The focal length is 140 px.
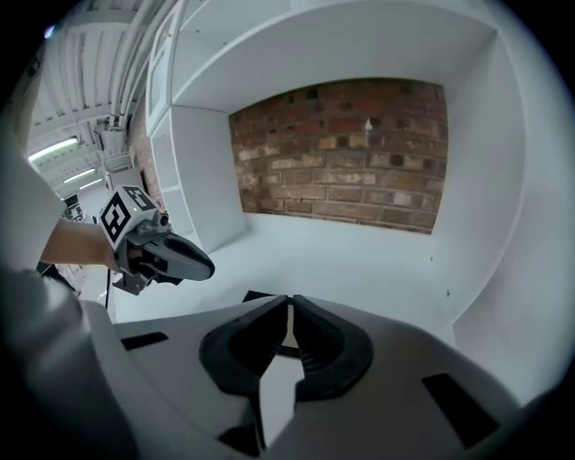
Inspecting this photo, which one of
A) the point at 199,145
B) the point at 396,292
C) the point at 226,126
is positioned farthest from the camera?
the point at 226,126

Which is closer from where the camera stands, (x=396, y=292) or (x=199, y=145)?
(x=396, y=292)

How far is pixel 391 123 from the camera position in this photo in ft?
0.945

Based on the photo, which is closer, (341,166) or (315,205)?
(341,166)

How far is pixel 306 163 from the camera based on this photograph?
47.1 cm

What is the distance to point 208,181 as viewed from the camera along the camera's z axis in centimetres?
42.6

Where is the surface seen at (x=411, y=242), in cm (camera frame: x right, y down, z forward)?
(36.6, 3.8, 31.9)

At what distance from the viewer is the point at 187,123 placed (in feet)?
1.008

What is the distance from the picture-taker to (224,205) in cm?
50.4

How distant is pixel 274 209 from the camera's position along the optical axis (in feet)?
2.056

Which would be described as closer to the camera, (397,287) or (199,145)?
(397,287)

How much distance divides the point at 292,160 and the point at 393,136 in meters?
0.358

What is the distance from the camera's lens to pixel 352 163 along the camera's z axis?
0.402m

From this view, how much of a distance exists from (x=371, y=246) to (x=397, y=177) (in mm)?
240

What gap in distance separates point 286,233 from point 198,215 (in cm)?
32.3

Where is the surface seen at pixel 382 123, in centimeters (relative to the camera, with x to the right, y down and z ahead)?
(29.2, -32.8, 30.2)

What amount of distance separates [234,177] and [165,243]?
1.396 ft

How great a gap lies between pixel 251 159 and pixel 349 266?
1.892 feet

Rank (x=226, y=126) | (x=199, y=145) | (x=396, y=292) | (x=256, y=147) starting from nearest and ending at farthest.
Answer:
1. (x=396, y=292)
2. (x=199, y=145)
3. (x=226, y=126)
4. (x=256, y=147)

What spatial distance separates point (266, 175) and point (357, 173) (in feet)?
1.213

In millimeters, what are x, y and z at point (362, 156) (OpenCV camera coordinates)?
(244, -237, 377)

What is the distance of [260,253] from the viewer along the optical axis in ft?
1.449

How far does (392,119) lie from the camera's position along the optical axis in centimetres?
28.2
